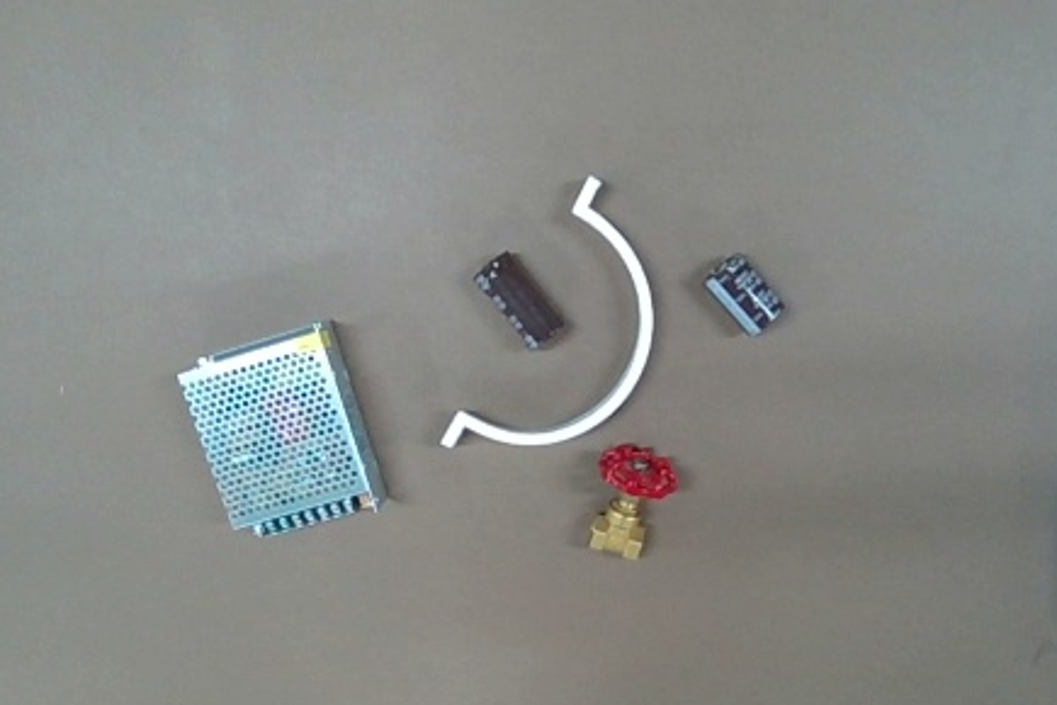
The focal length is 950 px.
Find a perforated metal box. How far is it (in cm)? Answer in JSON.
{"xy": [273, 404], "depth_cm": 61.3}
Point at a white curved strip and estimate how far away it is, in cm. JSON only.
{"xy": [586, 212], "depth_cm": 59.4}
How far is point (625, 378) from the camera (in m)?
0.615
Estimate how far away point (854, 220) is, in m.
0.608
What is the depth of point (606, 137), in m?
0.607
